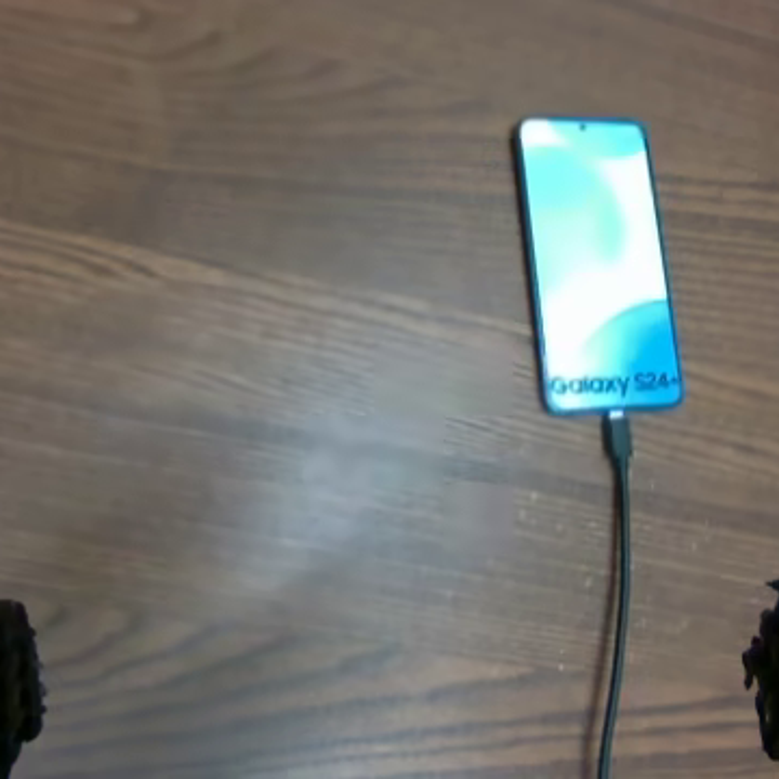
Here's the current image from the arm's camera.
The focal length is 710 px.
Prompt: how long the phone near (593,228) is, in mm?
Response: 155

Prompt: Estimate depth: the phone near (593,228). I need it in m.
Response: 0.36

